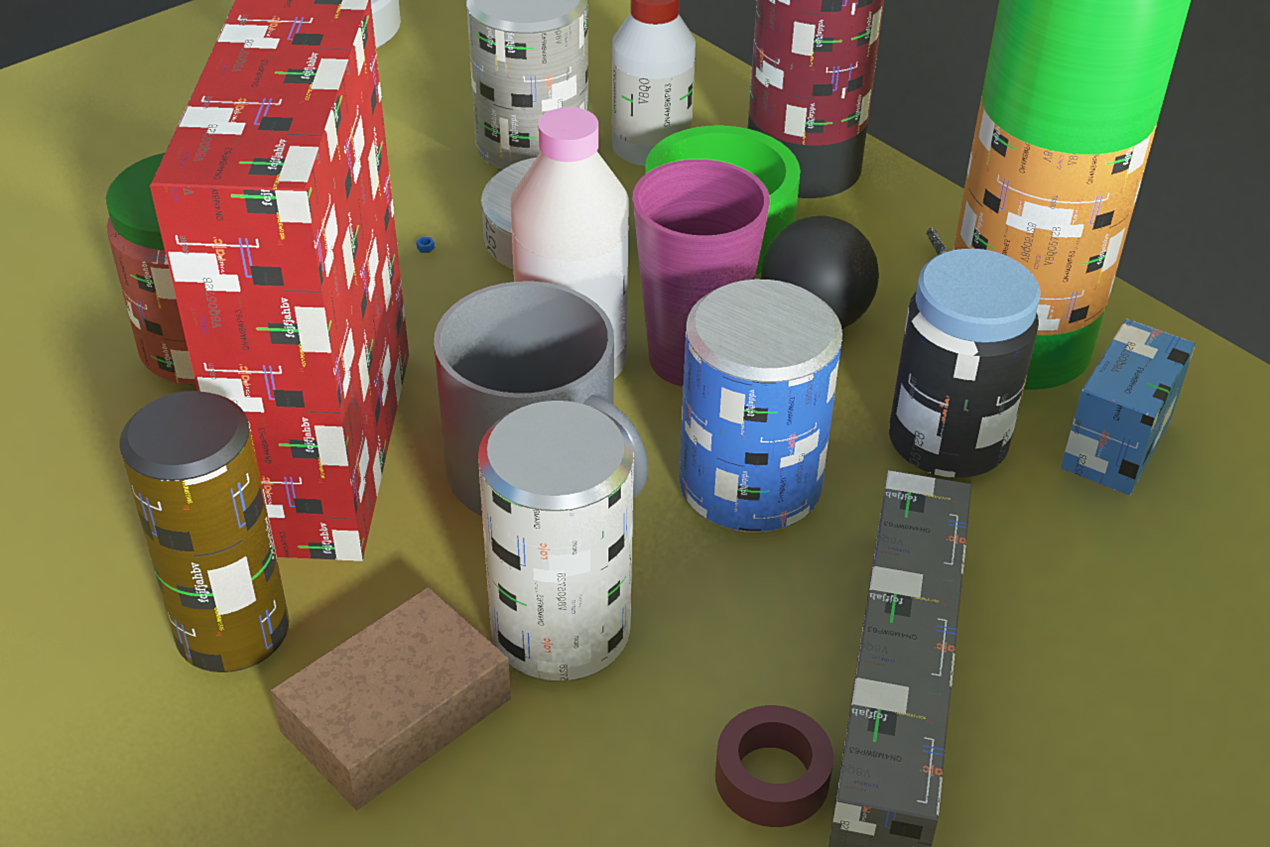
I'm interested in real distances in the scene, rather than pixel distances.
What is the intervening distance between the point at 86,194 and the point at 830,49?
0.472 m

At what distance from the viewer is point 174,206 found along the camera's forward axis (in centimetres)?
65.5

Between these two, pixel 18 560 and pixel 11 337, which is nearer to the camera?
pixel 18 560

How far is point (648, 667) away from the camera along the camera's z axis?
75.3 centimetres

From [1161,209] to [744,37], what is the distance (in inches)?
25.92

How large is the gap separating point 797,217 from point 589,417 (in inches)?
14.17

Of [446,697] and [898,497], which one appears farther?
[898,497]

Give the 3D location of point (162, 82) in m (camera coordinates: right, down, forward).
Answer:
(-0.326, -0.235, 1.118)

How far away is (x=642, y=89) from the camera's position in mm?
1014

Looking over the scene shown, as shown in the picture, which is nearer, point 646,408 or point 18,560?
point 18,560

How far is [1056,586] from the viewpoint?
2.603ft

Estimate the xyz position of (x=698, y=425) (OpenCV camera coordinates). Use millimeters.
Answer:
(30, 1, 782)

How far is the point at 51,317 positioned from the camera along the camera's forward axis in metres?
0.932

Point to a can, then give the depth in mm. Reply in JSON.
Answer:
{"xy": [757, 404], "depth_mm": 752}

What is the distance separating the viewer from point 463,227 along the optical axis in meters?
1.001

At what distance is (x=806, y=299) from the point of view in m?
0.779

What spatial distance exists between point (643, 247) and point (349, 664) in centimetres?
26.9

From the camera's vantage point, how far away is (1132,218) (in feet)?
6.701
